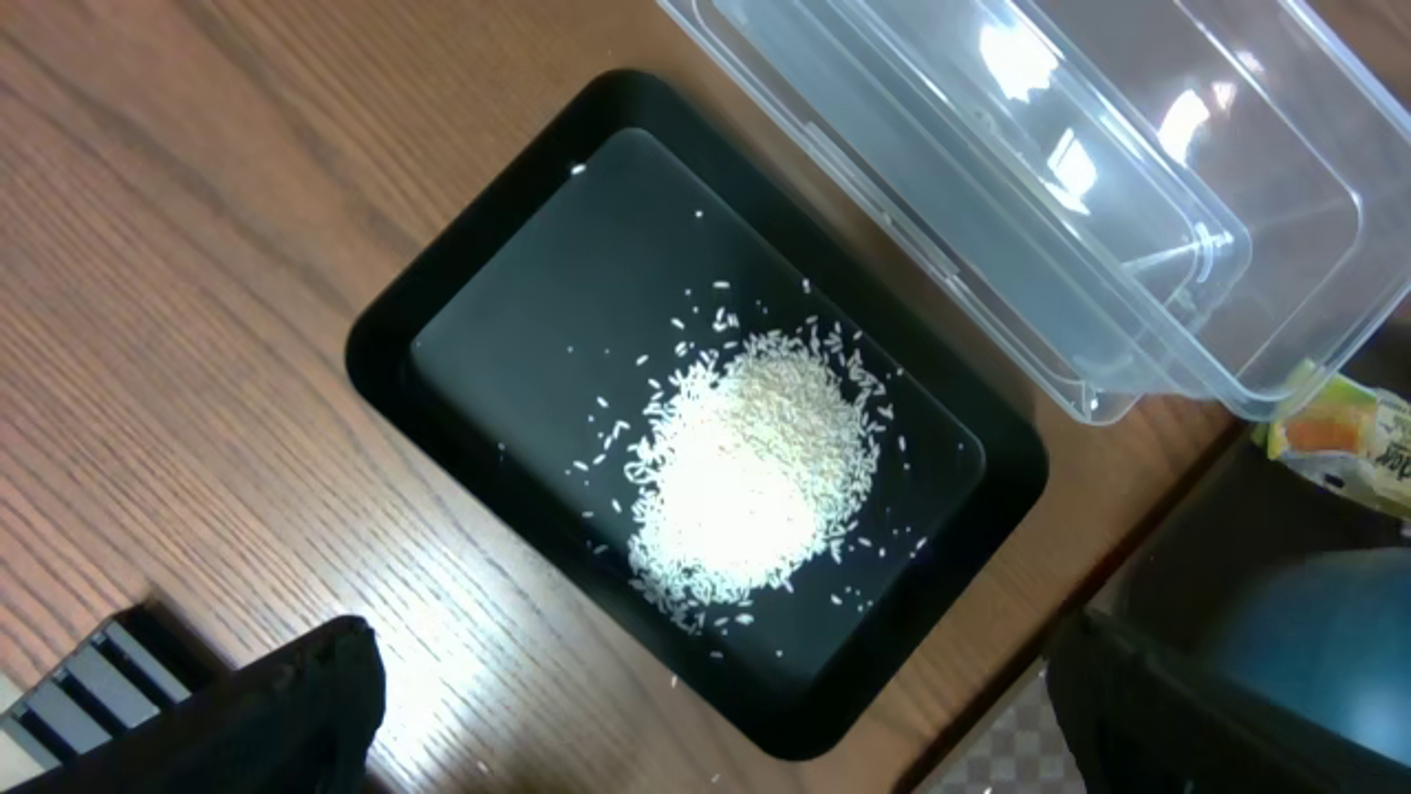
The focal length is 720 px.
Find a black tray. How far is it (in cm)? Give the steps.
Pixel: (629, 217)
Endpoints: (473, 203), (939, 616)
Span in pixels = √((939 − 473)² + (616 − 203)²) = 623 px
Physical span ≈ 28.8 cm
Distance = focal length × physical span / span in pixels = 720 × 28.8 / 623 = 33.3 cm
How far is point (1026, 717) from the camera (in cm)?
35.5
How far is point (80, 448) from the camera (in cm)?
32.2
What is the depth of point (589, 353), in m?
0.343
